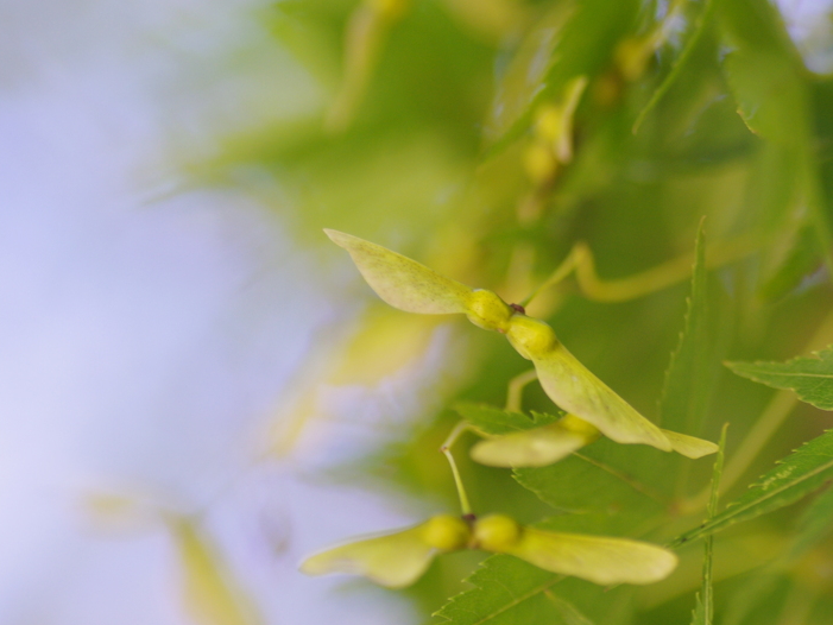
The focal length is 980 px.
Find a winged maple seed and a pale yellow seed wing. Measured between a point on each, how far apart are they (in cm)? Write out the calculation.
Winged maple seed: pixel (529, 343), depth ≈ 7.3 cm
Pale yellow seed wing: pixel (595, 556), depth ≈ 7.4 cm
Gap across the image ≈ 1.7 cm
Depth gap = 7.4 − 7.3 = 0.1 cm
Total distance = √(gap across the image² + depth gap²) = √(1.7² + 0.1²) = 1.7 cm
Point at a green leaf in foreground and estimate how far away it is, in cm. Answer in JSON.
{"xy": [825, 463], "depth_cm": 7.3}
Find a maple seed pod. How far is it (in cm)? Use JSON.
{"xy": [392, 553], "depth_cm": 7.3}
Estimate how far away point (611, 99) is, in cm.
10.6
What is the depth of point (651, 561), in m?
0.071
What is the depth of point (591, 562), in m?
0.074
